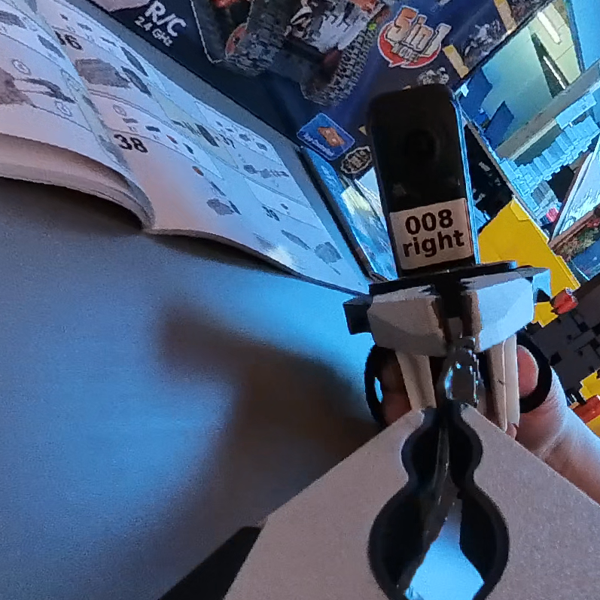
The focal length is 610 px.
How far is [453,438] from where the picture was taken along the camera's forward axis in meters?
0.118

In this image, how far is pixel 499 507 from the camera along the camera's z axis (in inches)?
3.49

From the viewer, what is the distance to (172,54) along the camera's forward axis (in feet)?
1.404

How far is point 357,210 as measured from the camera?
52.7cm

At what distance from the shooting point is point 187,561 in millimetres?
159

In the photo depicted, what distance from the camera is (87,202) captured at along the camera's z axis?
252mm
